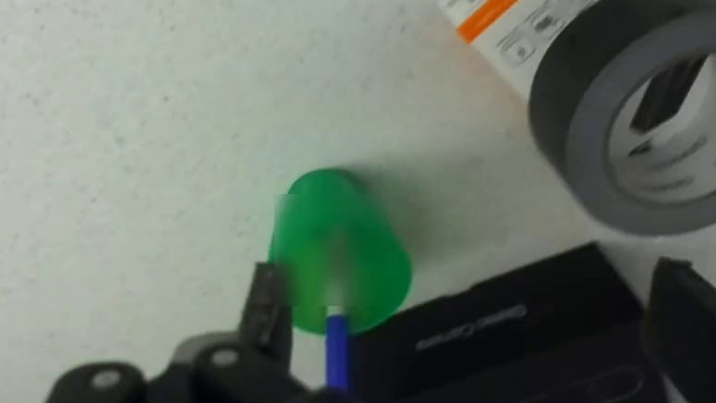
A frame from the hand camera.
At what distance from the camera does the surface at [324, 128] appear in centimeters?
Roughly 39.4 cm.
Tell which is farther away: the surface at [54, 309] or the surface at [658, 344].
The surface at [54, 309] is further away.
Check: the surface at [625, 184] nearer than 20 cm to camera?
no
